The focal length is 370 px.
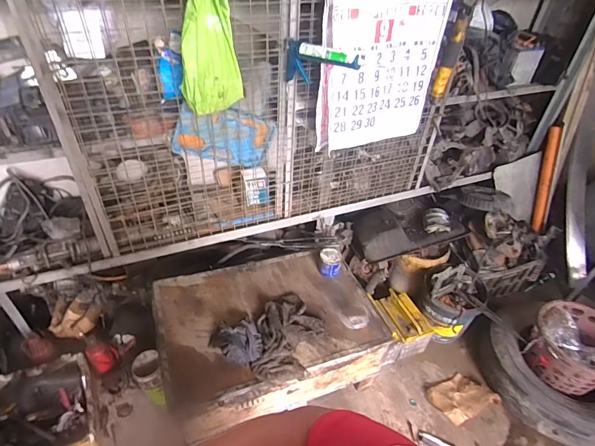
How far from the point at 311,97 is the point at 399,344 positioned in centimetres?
118.3

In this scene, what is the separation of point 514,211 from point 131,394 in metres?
2.290

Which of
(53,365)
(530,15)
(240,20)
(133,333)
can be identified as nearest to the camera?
(240,20)

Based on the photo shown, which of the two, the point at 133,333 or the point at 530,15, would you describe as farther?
the point at 530,15

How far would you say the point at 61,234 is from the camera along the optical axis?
1422 millimetres

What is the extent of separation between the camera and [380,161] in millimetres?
1838

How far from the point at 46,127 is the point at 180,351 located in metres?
0.882

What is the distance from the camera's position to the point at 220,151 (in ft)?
4.770

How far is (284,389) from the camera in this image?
1410 mm

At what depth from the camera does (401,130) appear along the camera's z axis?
5.458 feet

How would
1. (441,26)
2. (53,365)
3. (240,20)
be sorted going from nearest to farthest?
1. (240,20)
2. (441,26)
3. (53,365)

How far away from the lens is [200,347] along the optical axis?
4.459 ft

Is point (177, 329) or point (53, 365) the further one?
point (53, 365)

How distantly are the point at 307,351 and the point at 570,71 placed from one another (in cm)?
197.2

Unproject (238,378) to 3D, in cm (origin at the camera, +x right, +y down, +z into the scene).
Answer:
(-20.6, 54.0, 128.1)

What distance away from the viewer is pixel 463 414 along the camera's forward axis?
1.616 metres

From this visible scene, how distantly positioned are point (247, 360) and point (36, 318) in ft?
3.630

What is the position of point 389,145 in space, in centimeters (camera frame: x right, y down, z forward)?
(44.3, -37.7, 178.8)

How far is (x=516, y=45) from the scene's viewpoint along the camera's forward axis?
1883 mm

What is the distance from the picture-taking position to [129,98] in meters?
1.337

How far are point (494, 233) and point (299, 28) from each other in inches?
54.60

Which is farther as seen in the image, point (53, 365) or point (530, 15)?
point (530, 15)

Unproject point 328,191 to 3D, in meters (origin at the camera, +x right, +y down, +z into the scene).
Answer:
(0.154, -0.156, 1.834)
